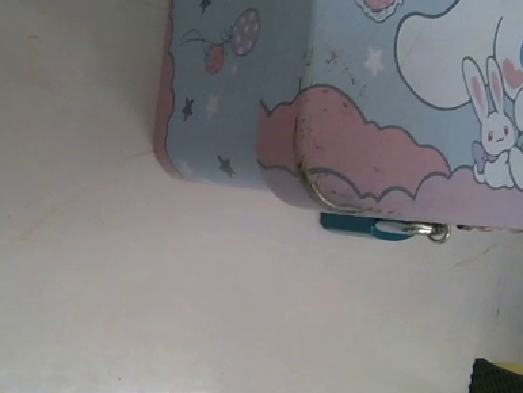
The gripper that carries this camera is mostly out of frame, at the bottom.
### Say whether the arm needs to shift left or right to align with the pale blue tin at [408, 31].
right

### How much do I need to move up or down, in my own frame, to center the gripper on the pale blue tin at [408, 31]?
up: 2.0 inches

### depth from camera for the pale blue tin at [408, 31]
4.6 inches

